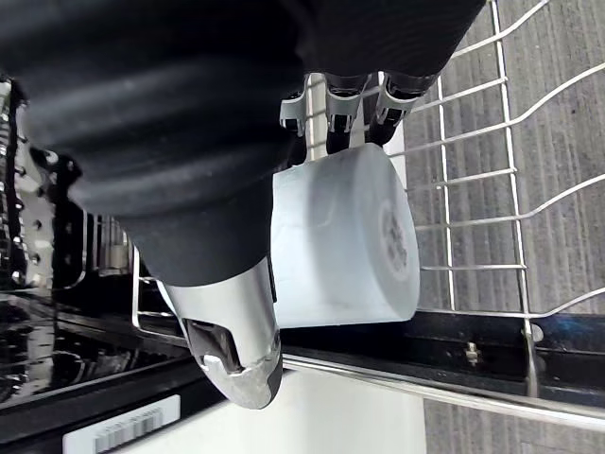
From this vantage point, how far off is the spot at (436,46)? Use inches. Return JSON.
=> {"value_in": 2.8}
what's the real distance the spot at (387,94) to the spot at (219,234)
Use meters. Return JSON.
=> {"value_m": 0.100}
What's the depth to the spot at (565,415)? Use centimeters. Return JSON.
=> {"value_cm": 9.4}
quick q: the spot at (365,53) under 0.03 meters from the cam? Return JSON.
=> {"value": false}
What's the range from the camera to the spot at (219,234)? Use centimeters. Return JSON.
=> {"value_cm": 6.3}
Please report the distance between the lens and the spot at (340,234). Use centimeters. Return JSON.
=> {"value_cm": 10.5}
